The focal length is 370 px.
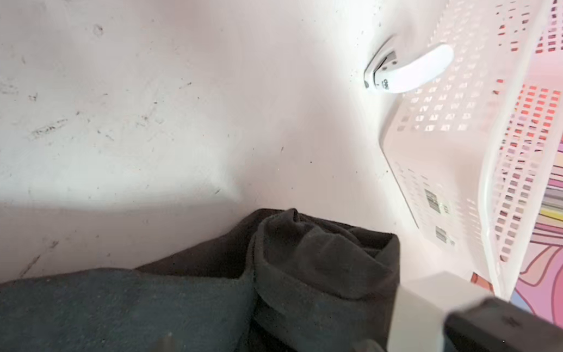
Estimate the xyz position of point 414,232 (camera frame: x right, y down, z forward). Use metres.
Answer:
(0.165, 0.065, 0.472)

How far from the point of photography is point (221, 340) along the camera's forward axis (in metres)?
0.196

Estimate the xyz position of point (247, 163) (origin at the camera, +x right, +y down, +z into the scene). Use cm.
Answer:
(-2.2, -0.8, 22.8)

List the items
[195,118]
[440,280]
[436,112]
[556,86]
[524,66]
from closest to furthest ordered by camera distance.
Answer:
1. [440,280]
2. [195,118]
3. [524,66]
4. [436,112]
5. [556,86]

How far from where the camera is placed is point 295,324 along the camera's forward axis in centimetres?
19.5

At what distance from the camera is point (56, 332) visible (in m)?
0.142

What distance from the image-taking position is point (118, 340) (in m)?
0.159

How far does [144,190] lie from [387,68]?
0.215 meters

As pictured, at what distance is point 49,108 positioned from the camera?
140 millimetres

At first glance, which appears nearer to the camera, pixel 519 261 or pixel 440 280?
pixel 440 280

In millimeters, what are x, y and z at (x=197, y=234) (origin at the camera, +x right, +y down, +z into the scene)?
(-49, 31, 211)

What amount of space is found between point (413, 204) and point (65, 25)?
14.18 inches

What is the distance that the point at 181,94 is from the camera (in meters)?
0.183

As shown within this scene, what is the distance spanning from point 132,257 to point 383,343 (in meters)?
0.130

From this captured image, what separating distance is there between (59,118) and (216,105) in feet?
0.265

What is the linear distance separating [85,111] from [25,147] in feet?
0.087

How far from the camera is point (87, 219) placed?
161 mm

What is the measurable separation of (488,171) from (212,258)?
0.195m

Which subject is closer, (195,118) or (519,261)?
(195,118)

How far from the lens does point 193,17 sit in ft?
0.587

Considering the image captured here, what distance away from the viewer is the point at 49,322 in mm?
139

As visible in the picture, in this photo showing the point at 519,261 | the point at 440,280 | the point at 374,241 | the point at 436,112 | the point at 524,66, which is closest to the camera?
the point at 440,280
